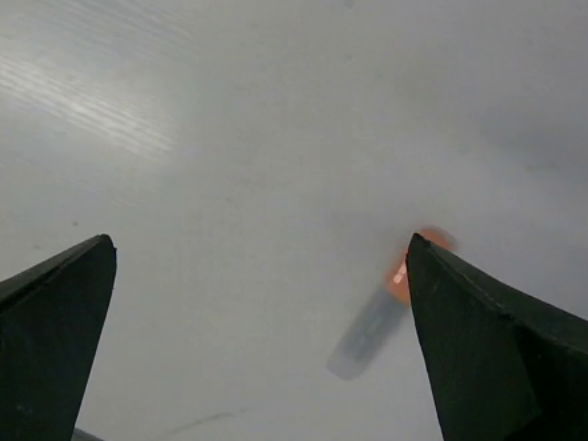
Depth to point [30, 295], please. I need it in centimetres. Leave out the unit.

10.1

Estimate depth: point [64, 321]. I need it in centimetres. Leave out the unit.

11.6

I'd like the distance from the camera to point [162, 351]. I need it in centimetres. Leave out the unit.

38.9

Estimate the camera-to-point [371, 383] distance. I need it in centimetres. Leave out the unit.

38.0

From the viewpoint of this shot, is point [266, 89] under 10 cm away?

Nope.

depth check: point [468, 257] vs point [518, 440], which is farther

point [468, 257]

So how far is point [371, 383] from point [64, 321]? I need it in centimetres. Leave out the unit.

29.8

